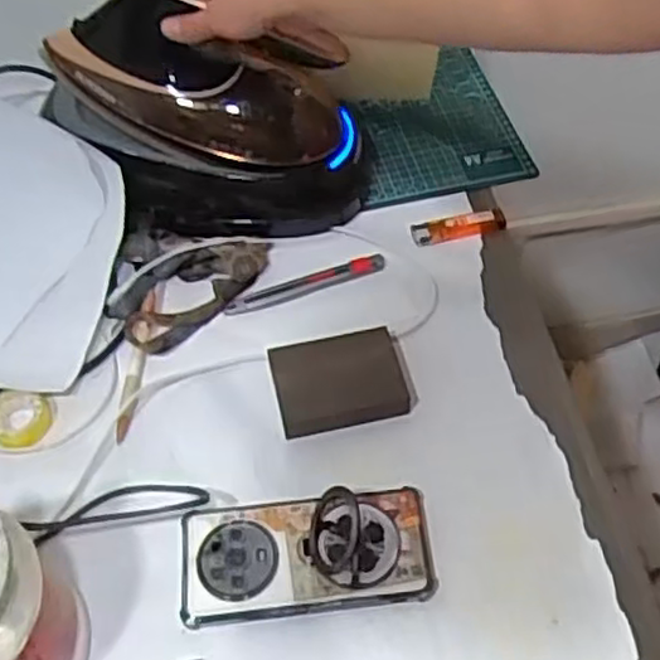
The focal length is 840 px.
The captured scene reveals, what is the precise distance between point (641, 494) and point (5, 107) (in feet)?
4.025

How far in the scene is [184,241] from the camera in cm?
78.7

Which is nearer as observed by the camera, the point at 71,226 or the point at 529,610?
the point at 529,610

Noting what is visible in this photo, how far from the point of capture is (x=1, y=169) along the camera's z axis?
31.43 inches

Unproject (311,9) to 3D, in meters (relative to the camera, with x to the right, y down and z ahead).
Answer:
(-0.013, -0.231, 0.599)

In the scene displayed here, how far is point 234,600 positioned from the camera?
586mm

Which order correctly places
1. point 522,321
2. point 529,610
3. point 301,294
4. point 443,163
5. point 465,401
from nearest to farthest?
1. point 529,610
2. point 465,401
3. point 301,294
4. point 443,163
5. point 522,321

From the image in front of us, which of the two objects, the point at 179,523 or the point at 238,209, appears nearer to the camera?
the point at 179,523

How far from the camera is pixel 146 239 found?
0.777 meters

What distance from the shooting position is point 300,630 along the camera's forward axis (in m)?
0.579

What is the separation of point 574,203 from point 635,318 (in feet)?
1.422

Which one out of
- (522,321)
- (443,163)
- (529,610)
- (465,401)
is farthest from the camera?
(522,321)

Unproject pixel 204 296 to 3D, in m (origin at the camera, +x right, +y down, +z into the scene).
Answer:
(-0.114, -0.031, 0.769)

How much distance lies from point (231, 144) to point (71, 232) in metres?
0.172

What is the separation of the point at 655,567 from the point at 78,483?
3.592 feet

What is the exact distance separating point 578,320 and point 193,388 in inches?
42.57

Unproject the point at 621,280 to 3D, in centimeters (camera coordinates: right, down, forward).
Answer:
(53.3, -9.1, 151.6)

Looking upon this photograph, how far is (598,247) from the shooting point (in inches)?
55.90

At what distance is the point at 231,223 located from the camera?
0.803 meters

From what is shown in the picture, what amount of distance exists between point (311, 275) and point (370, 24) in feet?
0.879

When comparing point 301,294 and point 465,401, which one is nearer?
point 465,401

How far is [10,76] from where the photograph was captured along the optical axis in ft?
3.071

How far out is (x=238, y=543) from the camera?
60.7cm
